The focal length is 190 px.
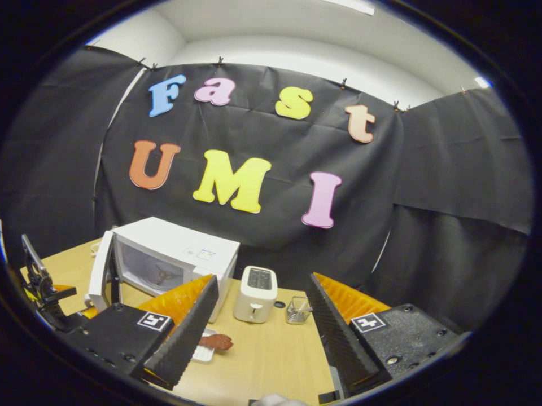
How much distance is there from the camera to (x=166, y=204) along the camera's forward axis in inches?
33.69

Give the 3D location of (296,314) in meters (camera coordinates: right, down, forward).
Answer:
(0.098, 0.443, 0.516)

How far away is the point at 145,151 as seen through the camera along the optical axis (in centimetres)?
82.4

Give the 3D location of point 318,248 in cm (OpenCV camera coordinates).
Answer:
(25.3, 27.1, 89.3)

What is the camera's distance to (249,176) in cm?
91.2

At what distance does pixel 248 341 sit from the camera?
0.40m

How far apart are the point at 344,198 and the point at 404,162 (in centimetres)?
46.3

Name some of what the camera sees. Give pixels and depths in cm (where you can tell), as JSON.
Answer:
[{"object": "open microwave", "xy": [183, 254], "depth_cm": 47.3}, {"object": "food", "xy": [217, 341]}]

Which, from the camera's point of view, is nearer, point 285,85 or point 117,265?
point 117,265

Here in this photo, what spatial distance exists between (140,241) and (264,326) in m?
0.54

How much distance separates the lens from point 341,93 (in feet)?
2.83

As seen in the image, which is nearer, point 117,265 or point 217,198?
point 117,265

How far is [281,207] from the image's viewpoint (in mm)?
900

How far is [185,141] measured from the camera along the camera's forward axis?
0.83 m

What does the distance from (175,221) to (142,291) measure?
1.572ft

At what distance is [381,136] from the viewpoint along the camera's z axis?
838 mm

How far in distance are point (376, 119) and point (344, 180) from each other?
0.52 meters
